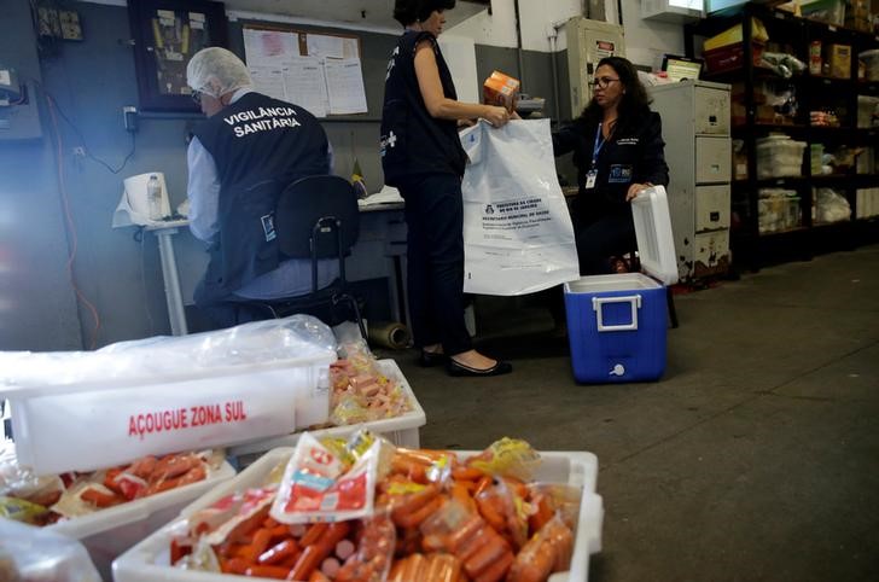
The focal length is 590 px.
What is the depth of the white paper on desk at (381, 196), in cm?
245.6
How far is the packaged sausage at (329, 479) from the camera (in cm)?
64.4
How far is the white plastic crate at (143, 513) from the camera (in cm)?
72.3
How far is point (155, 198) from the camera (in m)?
2.15
